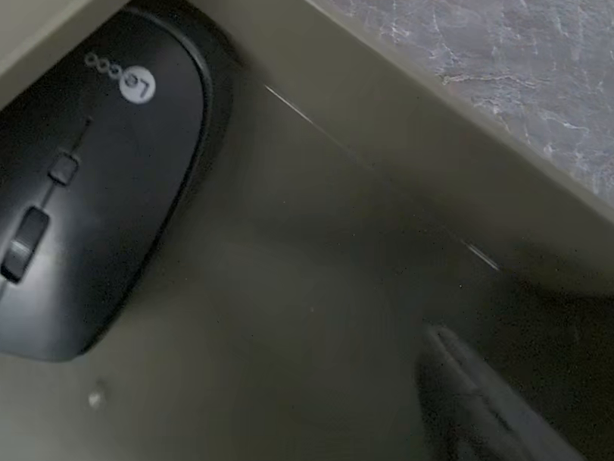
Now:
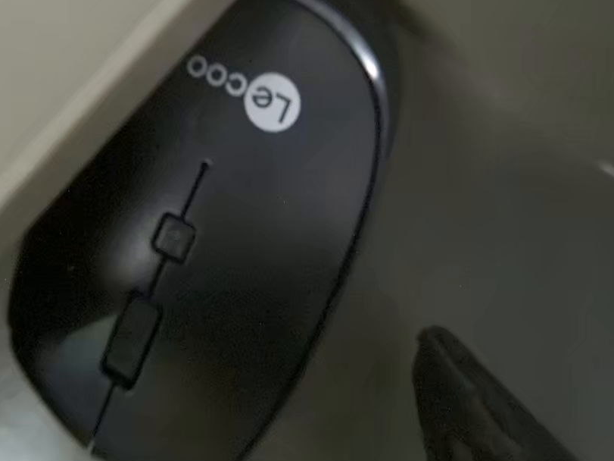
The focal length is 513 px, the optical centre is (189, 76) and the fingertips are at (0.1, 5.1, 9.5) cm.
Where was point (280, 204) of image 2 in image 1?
[137, 151]
